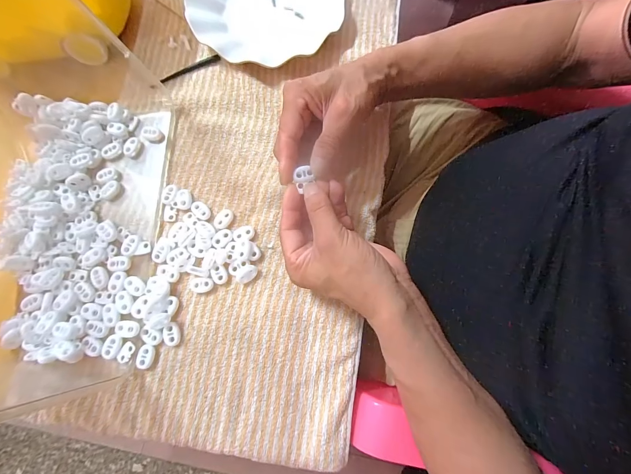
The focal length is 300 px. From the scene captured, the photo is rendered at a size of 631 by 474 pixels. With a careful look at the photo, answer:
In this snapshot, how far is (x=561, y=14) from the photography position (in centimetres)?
29.5

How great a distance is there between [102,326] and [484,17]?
49.0 cm

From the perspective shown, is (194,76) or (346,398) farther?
(194,76)

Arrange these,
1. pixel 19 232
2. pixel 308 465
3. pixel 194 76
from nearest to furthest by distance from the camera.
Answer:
pixel 308 465 < pixel 19 232 < pixel 194 76

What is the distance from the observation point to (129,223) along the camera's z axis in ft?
1.040

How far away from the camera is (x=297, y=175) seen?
0.276 m

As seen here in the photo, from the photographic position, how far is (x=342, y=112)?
0.847 ft

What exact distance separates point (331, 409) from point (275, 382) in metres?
0.059

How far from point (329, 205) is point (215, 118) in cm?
19.0

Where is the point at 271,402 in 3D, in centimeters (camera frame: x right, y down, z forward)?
(-4.2, 15.8, 28.6)

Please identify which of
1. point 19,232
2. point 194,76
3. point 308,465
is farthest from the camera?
point 194,76

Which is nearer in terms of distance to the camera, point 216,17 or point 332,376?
point 332,376

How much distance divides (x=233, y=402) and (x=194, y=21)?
41.5 centimetres

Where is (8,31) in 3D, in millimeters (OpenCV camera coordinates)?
(-307, -205, 299)

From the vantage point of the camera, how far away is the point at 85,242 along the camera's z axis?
0.999 feet

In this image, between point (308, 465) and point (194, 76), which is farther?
point (194, 76)

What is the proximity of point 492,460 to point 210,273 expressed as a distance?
0.284 metres

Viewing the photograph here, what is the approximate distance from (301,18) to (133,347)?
16.34 inches

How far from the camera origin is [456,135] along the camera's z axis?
1.297 feet

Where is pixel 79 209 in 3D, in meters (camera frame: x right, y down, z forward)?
(-0.246, -0.029, 0.311)

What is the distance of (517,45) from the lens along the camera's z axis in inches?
11.65

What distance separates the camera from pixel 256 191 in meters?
0.326

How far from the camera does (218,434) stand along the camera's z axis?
27.8cm
